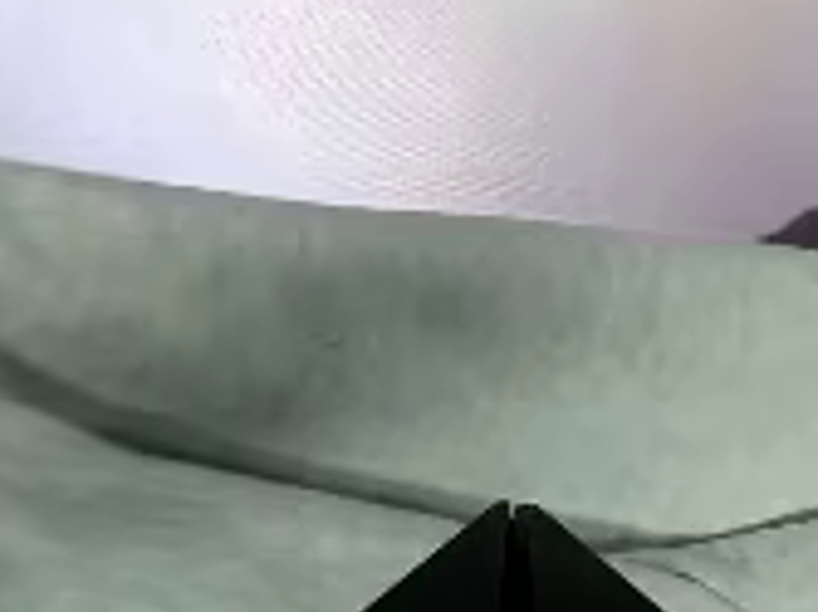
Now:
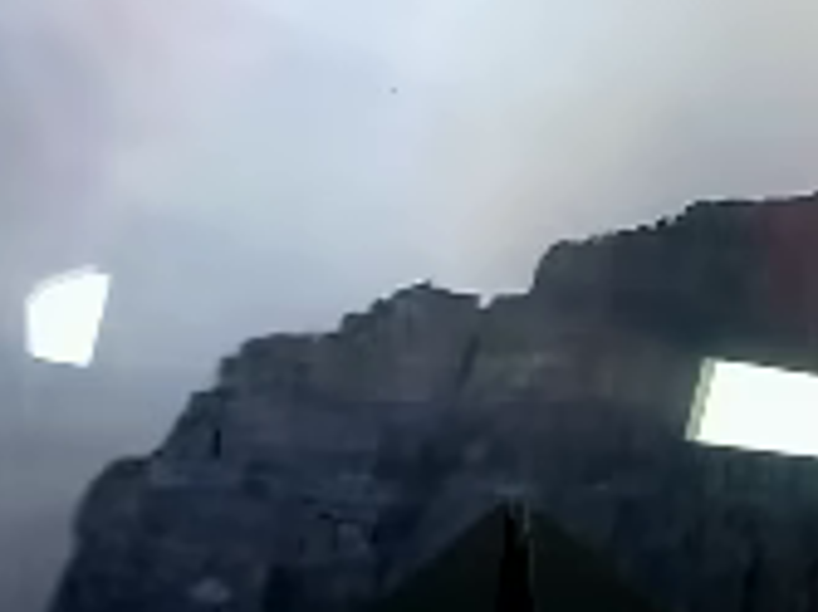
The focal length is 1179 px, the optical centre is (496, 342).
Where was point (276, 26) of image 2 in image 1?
out of view
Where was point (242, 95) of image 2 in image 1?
out of view
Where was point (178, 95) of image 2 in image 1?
out of view
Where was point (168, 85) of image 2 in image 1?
out of view
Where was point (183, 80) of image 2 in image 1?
out of view
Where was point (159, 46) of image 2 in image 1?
out of view
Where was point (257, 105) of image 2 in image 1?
out of view
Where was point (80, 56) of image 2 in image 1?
out of view
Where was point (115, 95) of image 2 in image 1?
out of view
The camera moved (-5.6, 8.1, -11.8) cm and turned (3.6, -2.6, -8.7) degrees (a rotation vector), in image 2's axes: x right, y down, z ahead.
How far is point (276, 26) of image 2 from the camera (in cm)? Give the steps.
In image 1: out of view, so can't triangulate
Depth ≈ 34.7 cm
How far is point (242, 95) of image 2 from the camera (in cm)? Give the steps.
In image 1: out of view, so can't triangulate
Depth ≈ 34.7 cm
